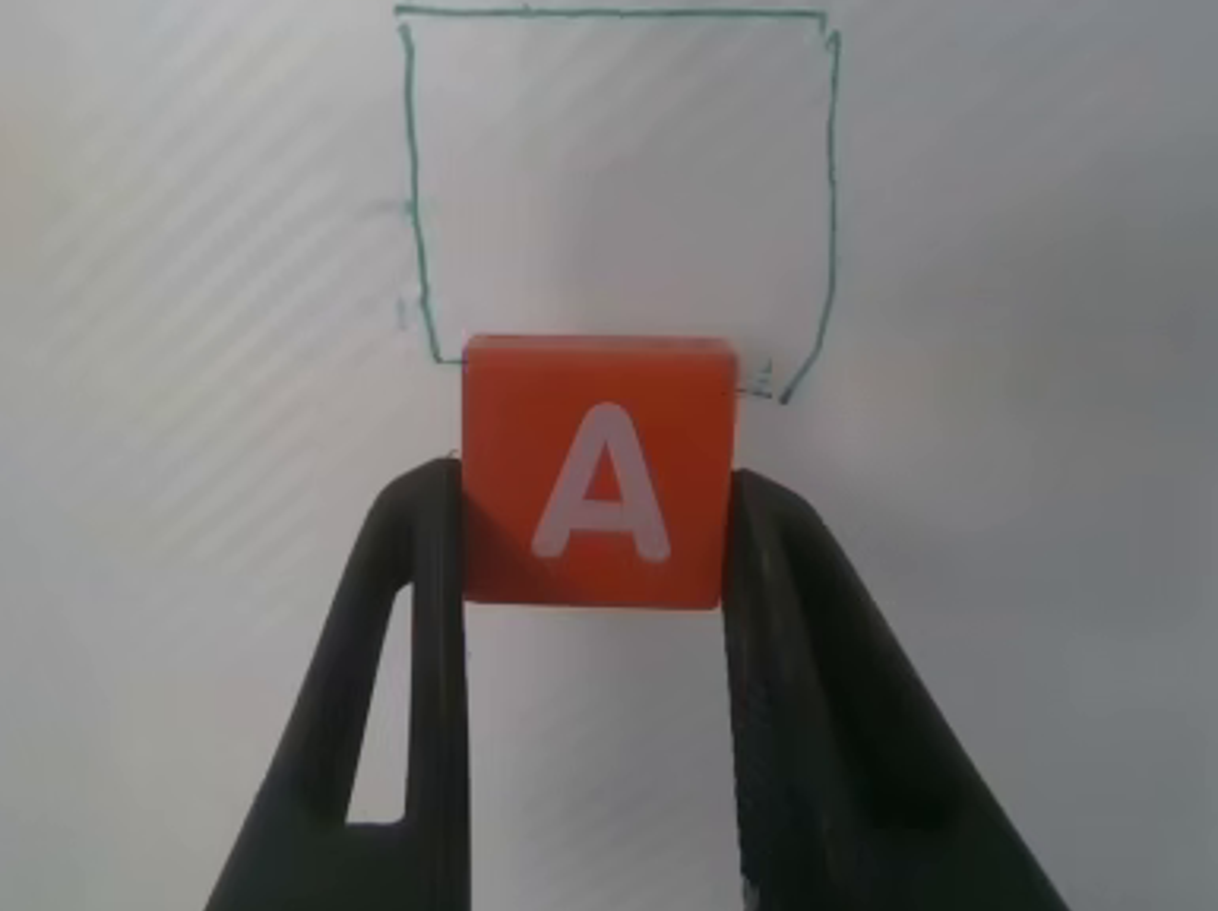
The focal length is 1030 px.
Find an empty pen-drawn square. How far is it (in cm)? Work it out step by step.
Location: (612, 188)
Endpoints: (410, 199), (830, 205)
Size in the image = √((830 - 410)² + (205 - 199)²) = 420 px
Physical size ≈ 5.8 cm
Depth = focal length · physical size / size in the image = 1030 · 5.8 / 420 = 14.2 cm
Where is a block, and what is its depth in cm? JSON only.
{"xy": [596, 469], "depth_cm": 11.3}
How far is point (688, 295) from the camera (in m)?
0.14
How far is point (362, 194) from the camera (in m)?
0.14
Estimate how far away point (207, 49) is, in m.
0.14
